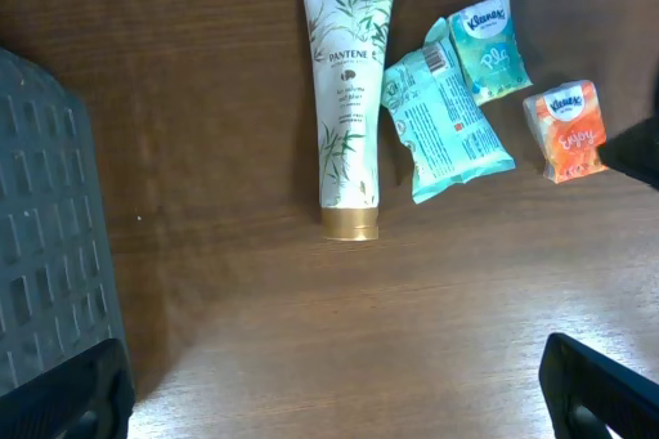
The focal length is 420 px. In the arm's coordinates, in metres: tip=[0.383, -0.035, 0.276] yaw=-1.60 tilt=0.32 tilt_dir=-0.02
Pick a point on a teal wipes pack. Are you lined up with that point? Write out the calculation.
Teal wipes pack: pixel (445, 115)
Going straight down, the gripper lands at: (338, 215)
Error right in the image ≈ 0.083 m
Error up in the image ≈ 0.078 m
Image right, in the arm's axes = (cos(yaw), sin(yaw)) = (cos(-1.60), sin(-1.60)) = (-0.029, -1.000)
Image up, in the arm's axes = (-sin(yaw), cos(yaw)) = (1.000, -0.029)
Move = error right × image right + error up × image up = 0.083 × (-0.029, -1.000) + 0.078 × (1.000, -0.029) = (0.076, -0.085) m
Goal = tip + move = (0.383, -0.035) + (0.076, -0.085) = (0.459, -0.120) m
Distance to move = √(0.076² + (-0.085)²) = 0.114 m
Lined up (within 0.02 m)? 0.114 ≥ 0.02, so no
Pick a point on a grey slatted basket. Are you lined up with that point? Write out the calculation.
Grey slatted basket: pixel (3, 211)
Going straight down, the gripper lands at: (338, 215)
Error right in the image ≈ -0.188 m
Error up in the image ≈ 0.014 m
Image right, in the arm's axes = (cos(yaw), sin(yaw)) = (cos(-1.60), sin(-1.60)) = (-0.029, -1.000)
Image up, in the arm's axes = (-sin(yaw), cos(yaw)) = (1.000, -0.029)
Move = error right × image right + error up × image up = -0.188 × (-0.029, -1.000) + 0.014 × (1.000, -0.029) = (0.019, 0.188) m
Goal = tip + move = (0.383, -0.035) + (0.019, 0.188) = (0.402, 0.153) m
Distance to move = √(0.019² + 0.188²) = 0.189 m
Lined up (within 0.02 m)? 0.189 ≥ 0.02, so no
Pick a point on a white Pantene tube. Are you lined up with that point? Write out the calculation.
White Pantene tube: pixel (348, 106)
Going straight down, the gripper lands at: (338, 215)
Error right in the image ≈ 0.007 m
Error up in the image ≈ 0.083 m
Image right, in the arm's axes = (cos(yaw), sin(yaw)) = (cos(-1.60), sin(-1.60)) = (-0.029, -1.000)
Image up, in the arm's axes = (-sin(yaw), cos(yaw)) = (1.000, -0.029)
Move = error right × image right + error up × image up = 0.007 × (-0.029, -1.000) + 0.083 × (1.000, -0.029) = (0.083, -0.009) m
Goal = tip + move = (0.383, -0.035) + (0.083, -0.009) = (0.466, -0.044) m
Distance to move = √(0.083² + (-0.009)²) = 0.083 m
Lined up (within 0.02 m)? 0.083 ≥ 0.02, so no
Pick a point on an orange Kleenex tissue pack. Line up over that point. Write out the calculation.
Orange Kleenex tissue pack: pixel (568, 131)
Going straight down, the gripper lands at: (338, 215)
Error right in the image ≈ 0.186 m
Error up in the image ≈ 0.067 m
Image right, in the arm's axes = (cos(yaw), sin(yaw)) = (cos(-1.60), sin(-1.60)) = (-0.029, -1.000)
Image up, in the arm's axes = (-sin(yaw), cos(yaw)) = (1.000, -0.029)
Move = error right × image right + error up × image up = 0.186 × (-0.029, -1.000) + 0.067 × (1.000, -0.029) = (0.062, -0.188) m
Goal = tip + move = (0.383, -0.035) + (0.062, -0.188) = (0.445, -0.223) m
Distance to move = √(0.062² + (-0.188)²) = 0.198 m
Lined up to begin with (within 0.02 m)? 0.198 ≥ 0.02, so no
